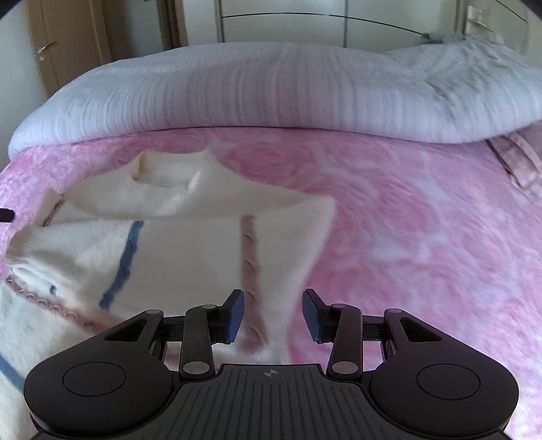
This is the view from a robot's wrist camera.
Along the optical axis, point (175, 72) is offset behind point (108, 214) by 5 in.
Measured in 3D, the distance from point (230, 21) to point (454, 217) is 72 in.
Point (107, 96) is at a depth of 17 in.
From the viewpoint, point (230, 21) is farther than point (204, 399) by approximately 48 in.
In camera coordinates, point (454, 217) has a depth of 10 in.
